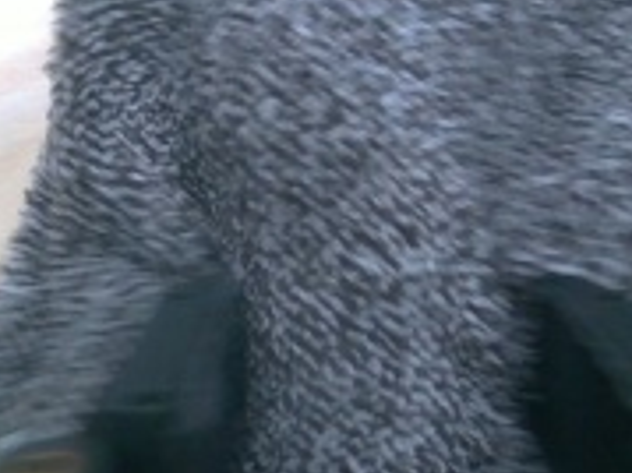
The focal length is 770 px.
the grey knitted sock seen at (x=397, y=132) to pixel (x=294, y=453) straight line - 0.040 m.
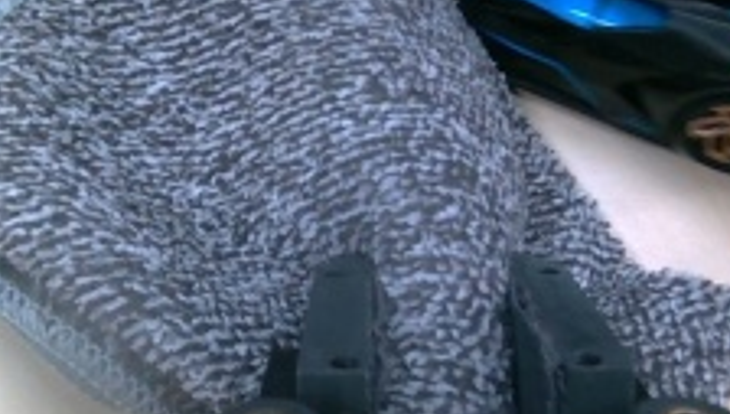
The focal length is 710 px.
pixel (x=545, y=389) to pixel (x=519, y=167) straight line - 0.056 m.
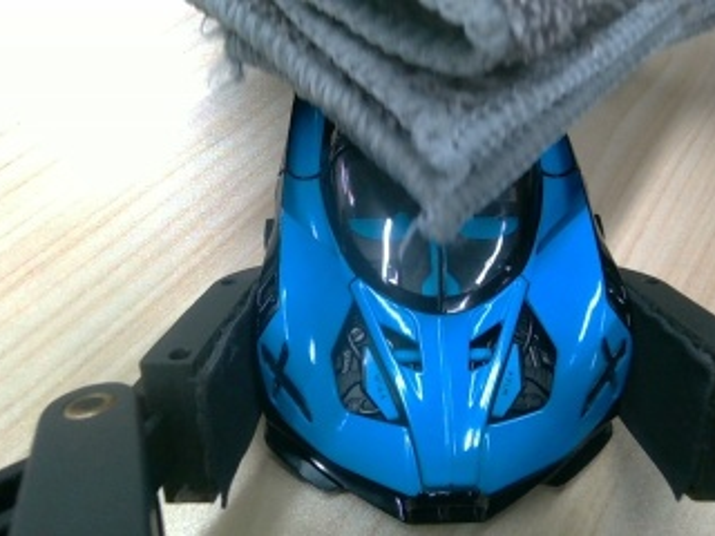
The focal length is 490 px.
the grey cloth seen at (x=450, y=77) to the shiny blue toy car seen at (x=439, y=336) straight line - 0.038 m.
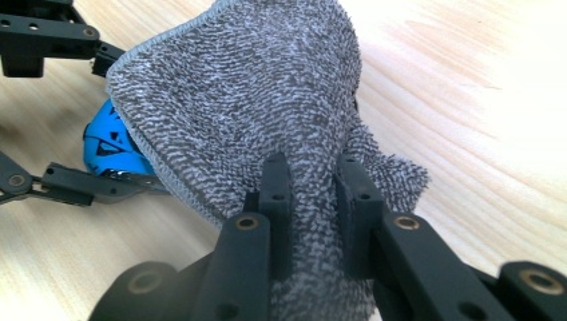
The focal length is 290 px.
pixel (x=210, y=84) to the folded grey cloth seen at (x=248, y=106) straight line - 0.016 m.
